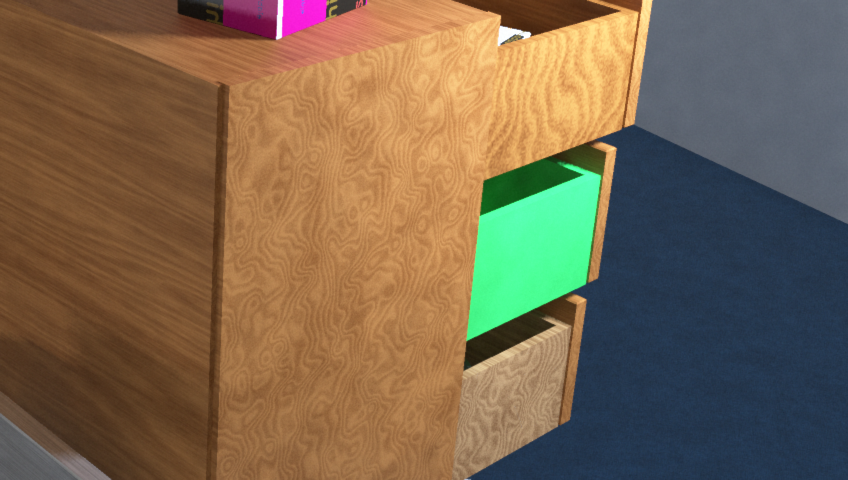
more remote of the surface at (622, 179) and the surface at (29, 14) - The surface at (622, 179)
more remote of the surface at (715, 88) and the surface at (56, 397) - The surface at (715, 88)
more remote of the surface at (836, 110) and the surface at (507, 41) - The surface at (836, 110)
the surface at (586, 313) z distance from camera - 11.2 feet
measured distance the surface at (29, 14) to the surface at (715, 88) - 11.5 feet
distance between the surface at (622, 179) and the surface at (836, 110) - 1.8 feet
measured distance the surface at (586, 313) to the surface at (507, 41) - 7.9 feet
